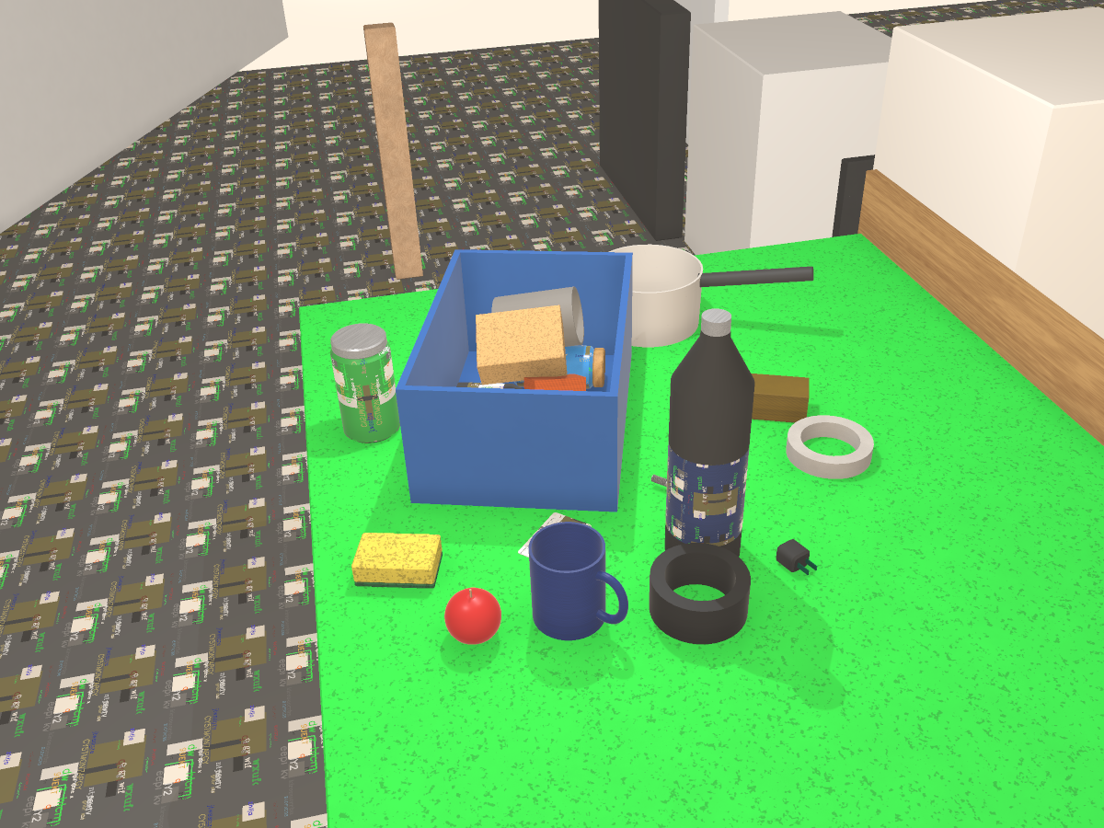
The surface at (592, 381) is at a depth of 1.51 m.
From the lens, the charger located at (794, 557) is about 1.19 m away.
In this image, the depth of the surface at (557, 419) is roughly 1.24 m.
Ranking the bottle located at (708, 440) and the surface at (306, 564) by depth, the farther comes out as the surface at (306, 564).
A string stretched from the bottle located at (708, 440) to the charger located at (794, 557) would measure 0.19 m.
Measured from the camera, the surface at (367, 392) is 1.39 m away.
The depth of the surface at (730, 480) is 1.14 m.
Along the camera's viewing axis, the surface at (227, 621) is 2.11 m out.
